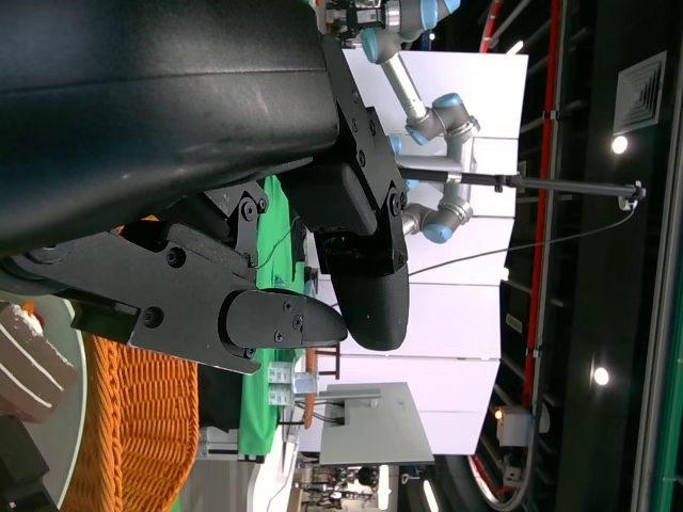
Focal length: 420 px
(1) How far is it from the spot at pixel 285,282 over to the spot at pixel 660,400? Report lengths in m.
Solution: 3.15 metres.
(2) Which of the spot at pixel 660,400 and the spot at pixel 497,269 is the camera farther from?
Solution: The spot at pixel 660,400.
(3) Does the spot at pixel 430,154 sit beyond the 4 metres mark from the camera? (Y/N)
Solution: N.
(4) How far does the spot at pixel 285,282 lie from the point of view of this shot? Report lengths in m.
Solution: 1.15 metres.
(5) How far does the camera sit from the spot at pixel 636,296? Report lengths in m.
Solution: 3.34 metres.
(6) How far off is the spot at pixel 537,316 from whoever took this picture? Report lengths in m.
Solution: 4.81 metres.
(7) From the camera, how far is the spot at pixel 311,486? Report lengths in m.
Solution: 5.36 metres.
